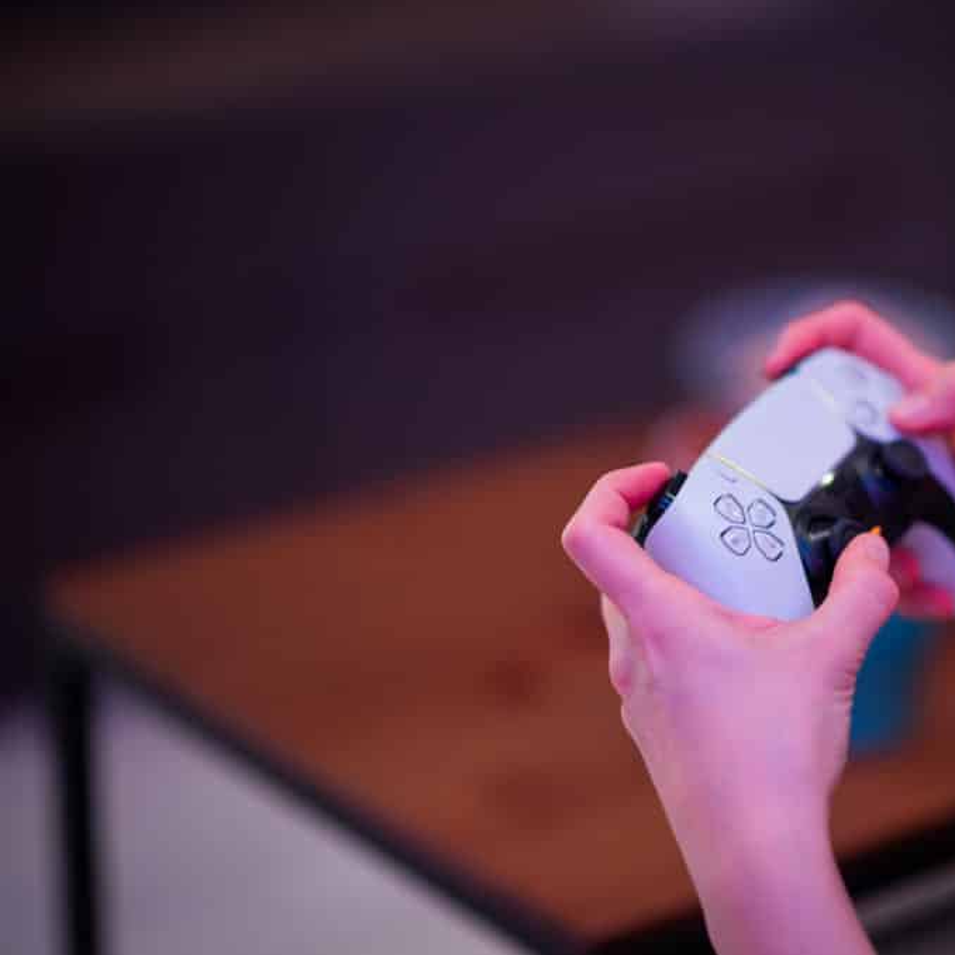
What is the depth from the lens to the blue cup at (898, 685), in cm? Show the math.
Edges: (900, 615), (865, 753)
True size parallel to the image plane ≈ 6.3 cm
Size in pixels = √((900 − 865)² + (753 − 615)²) = 142 px
Focal length ≈ 3520 px
Depth = focal length × true size / size in pixels = 3520 × 6.3 / 142 = 156.2 cm
